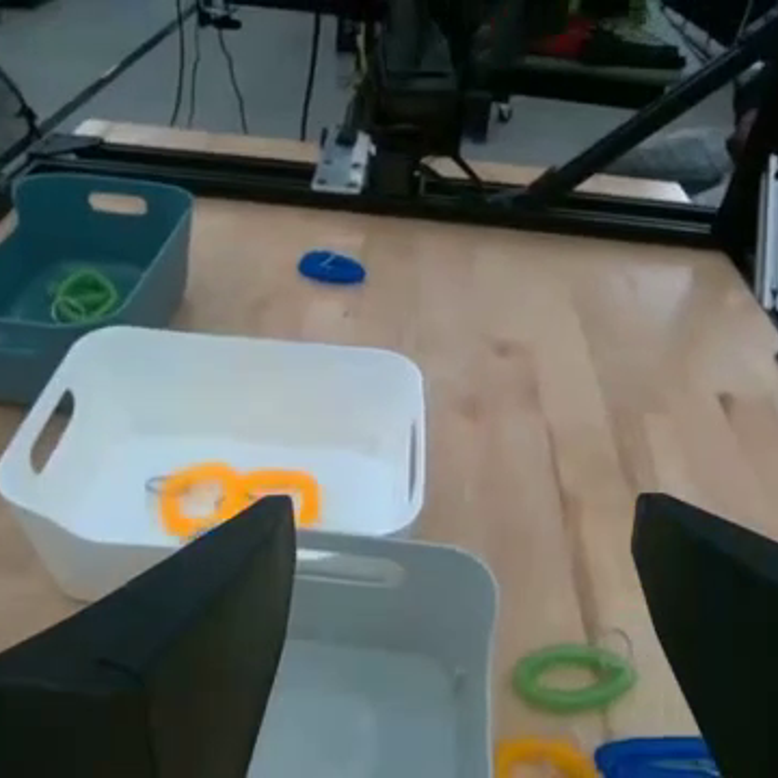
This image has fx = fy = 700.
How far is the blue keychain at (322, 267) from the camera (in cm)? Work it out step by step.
Physical size ≈ 5.8 cm
Edges: (299, 267), (364, 267)
Apparent size = 364 - 299 = 65 px
Depth = focal length × physical size / apparent size = 700 × 5.8 / 65 = 62.5 cm
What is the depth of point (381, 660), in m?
0.35
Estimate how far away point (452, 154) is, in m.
0.73
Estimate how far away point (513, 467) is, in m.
0.46
